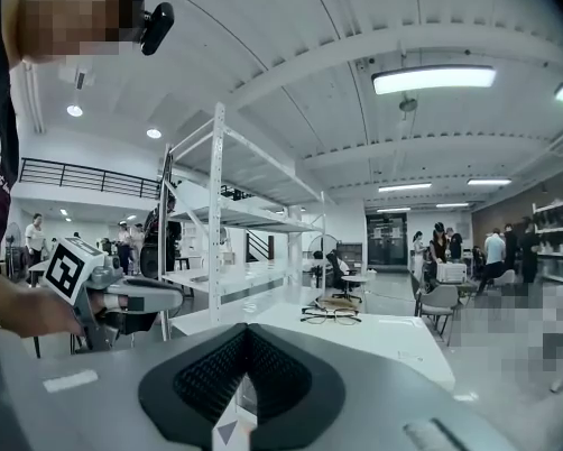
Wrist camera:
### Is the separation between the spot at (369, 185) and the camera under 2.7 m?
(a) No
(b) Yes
(a)

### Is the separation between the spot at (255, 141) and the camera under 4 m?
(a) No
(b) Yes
(b)

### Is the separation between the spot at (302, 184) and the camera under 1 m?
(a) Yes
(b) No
(b)

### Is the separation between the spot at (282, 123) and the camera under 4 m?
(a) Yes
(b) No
(a)

